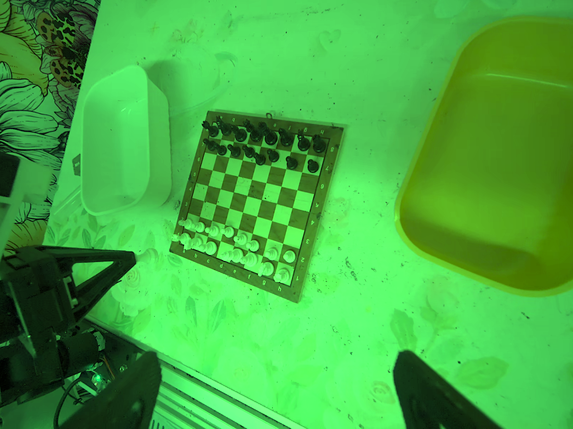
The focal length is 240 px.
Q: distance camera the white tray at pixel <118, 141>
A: The depth is 498 millimeters.
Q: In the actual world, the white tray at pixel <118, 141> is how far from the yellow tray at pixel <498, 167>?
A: Roughly 639 millimeters in a straight line.
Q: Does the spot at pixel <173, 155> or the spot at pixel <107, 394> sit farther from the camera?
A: The spot at pixel <173, 155>, by depth.
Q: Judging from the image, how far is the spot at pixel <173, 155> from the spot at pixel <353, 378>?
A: Somewhere around 454 millimeters.
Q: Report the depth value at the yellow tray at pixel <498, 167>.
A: I'd estimate 296 millimeters.
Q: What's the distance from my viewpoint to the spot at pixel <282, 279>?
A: That's 330 millimeters.
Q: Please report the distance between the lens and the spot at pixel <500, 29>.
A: 265 millimeters, roughly.
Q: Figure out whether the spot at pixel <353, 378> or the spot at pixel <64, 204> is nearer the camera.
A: The spot at pixel <353, 378> is the nearer one.
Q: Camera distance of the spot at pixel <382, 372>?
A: About 301 millimeters from the camera.
